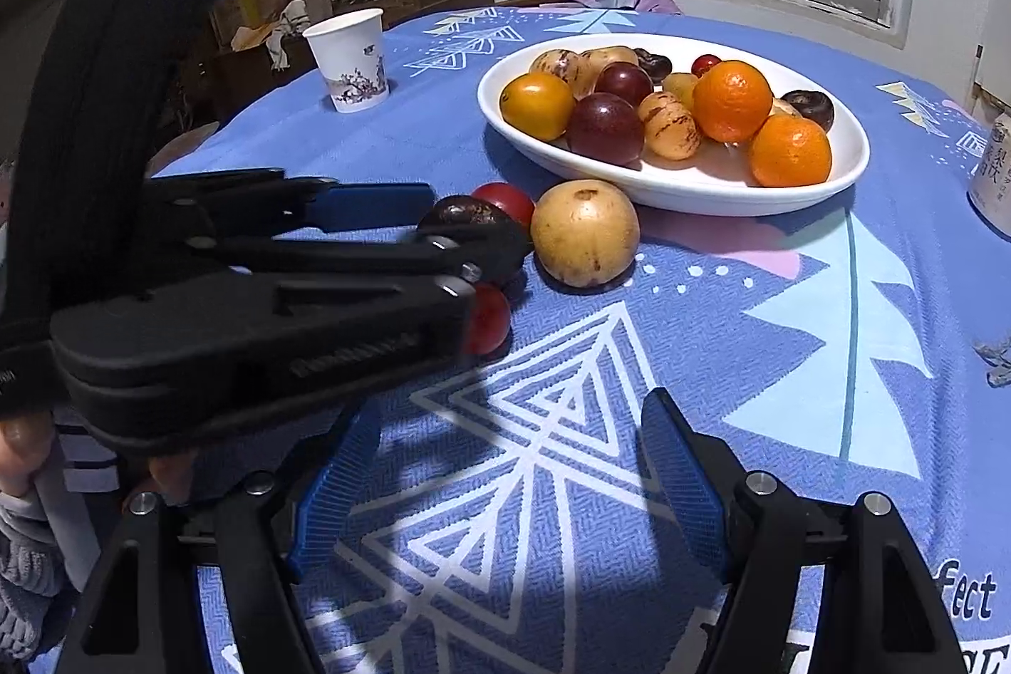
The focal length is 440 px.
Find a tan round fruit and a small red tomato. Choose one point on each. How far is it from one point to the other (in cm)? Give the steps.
Tan round fruit: at (583, 228), depth ~ 16.2 cm
Small red tomato: at (488, 330), depth ~ 14.8 cm
Gap across the image ~ 5.0 cm
Depth gap = 16.2 - 14.8 = 1.4 cm
Total distance = sqrt(gap across the image**2 + depth gap**2) = sqrt(5.0**2 + 1.4**2) = 5.2 cm
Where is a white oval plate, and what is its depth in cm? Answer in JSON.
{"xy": [666, 186], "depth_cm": 16.7}
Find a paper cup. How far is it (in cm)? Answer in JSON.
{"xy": [345, 44], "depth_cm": 30.5}
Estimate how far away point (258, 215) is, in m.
0.132
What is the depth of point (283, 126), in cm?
34.6
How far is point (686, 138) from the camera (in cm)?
20.7
